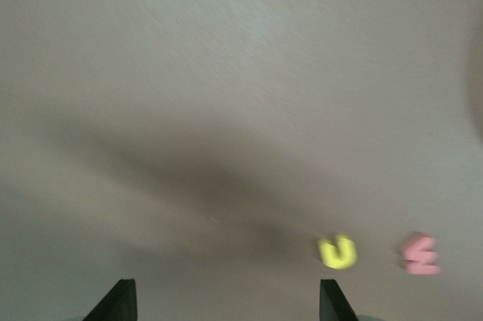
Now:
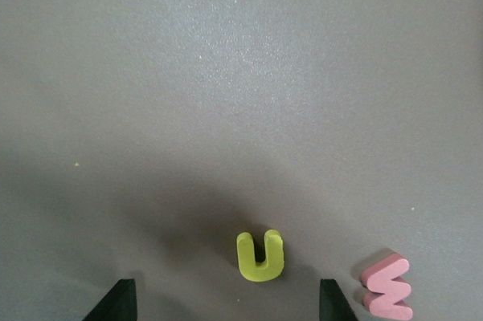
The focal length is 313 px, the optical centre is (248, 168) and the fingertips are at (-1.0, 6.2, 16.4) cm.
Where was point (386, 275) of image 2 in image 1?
[418, 248]
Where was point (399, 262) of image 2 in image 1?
[427, 239]
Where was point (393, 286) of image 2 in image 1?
[424, 255]
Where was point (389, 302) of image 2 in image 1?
[422, 264]
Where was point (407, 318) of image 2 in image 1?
[438, 272]
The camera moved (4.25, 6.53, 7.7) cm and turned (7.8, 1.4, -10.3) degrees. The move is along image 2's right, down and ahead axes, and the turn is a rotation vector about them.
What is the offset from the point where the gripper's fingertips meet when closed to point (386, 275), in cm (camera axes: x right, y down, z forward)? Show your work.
Match in image 1: (418, 248)
Lens distortion: small
Corrected for the turn = (418, 248) rotated by (-7.8, -1.4, 10.3) degrees = (395, 324)
Disparity in y = 324 - 275 = 49 px
Pixels from centre = 324 - 168 = 156 px
Depth = (focal length · move down - pixels from centre · move ahead) / disparity = (313 · 6.53 - 156 · 7.7) / 49 = (2043.89 - 1201.2) / 49 = 842.69 / 49 = 17.2 cm
Right of the camera ≈ 7.7 cm
Down from the camera ≈ 6.0 cm
Offset = (right, down, depth) - fingertips = (7.7, 6.0, 17.2) - (-1.0, 6.2, 16.4) = (8.7, -0.2, 0.8) cm
Between the fingers? no
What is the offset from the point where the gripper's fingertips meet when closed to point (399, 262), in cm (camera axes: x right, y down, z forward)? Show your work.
Match in image 1: (427, 239)
Lens distortion: small
Corrected for the turn = (427, 239) rotated by (-7.8, -1.4, 10.3) degrees = (405, 316)
Disparity in y = 316 - 262 = 54 px
Pixels from centre = 316 - 168 = 148 px
Depth = (focal length · move down - pixels from centre · move ahead) / disparity = (313 · 6.53 - 148 · 7.7) / 54 = (2043.89 - 1139.6) / 54 = 904.29 / 54 = 16.7 cm
Right of the camera ≈ 8.2 cm
Down from the camera ≈ 5.1 cm
Offset = (right, down, depth) - fingertips = (8.2, 5.1, 16.7) - (-1.0, 6.2, 16.4) = (9.2, -1.1, 0.3) cm
Between the fingers? no
